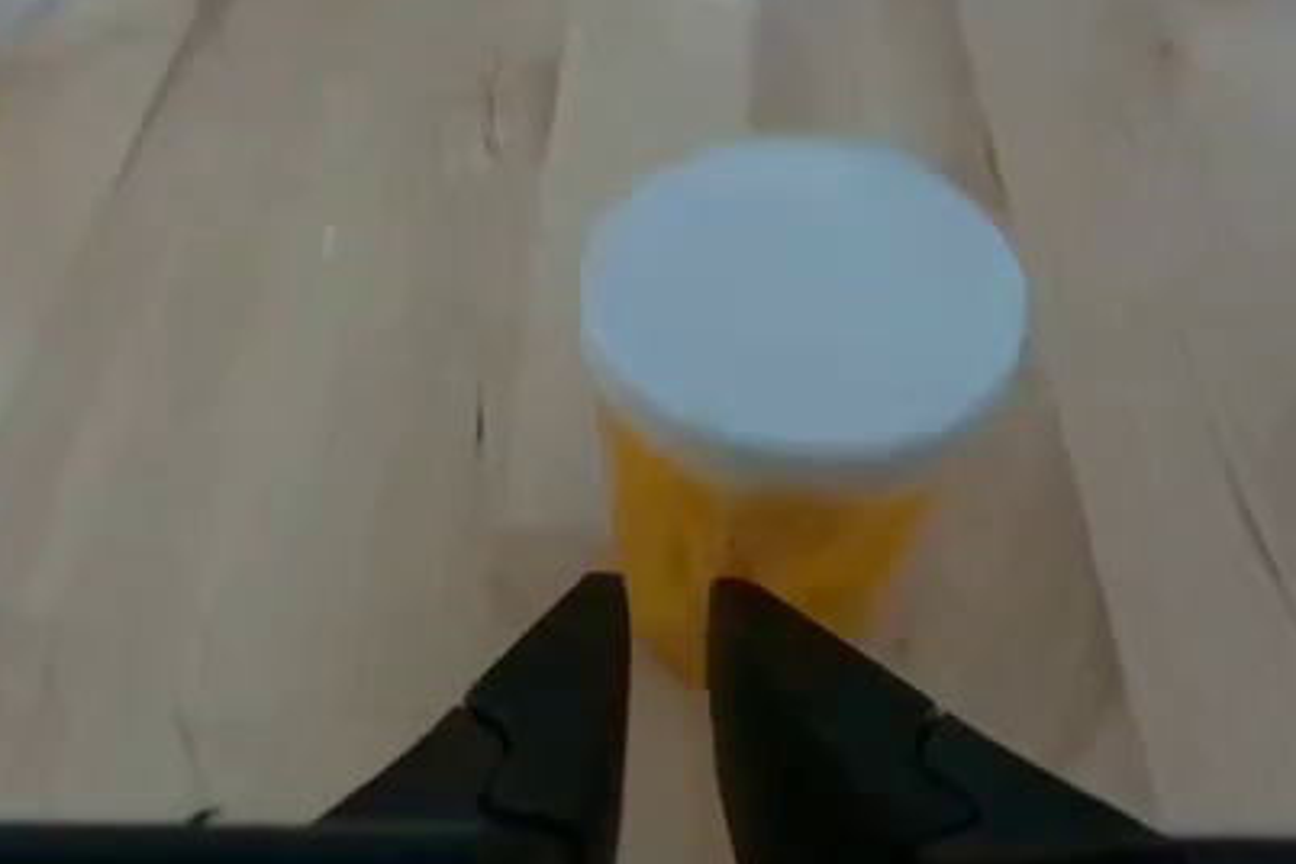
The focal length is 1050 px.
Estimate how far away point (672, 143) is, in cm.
22.9
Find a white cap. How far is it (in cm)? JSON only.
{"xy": [807, 282], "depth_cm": 10.9}
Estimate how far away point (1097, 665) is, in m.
0.156
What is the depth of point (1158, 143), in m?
0.224
